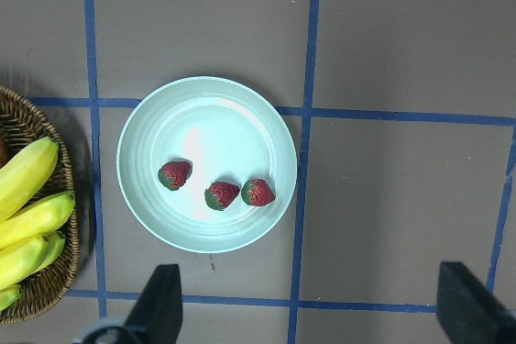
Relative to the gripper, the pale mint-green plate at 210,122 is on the left.
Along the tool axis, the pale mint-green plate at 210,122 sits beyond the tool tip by 329 mm.
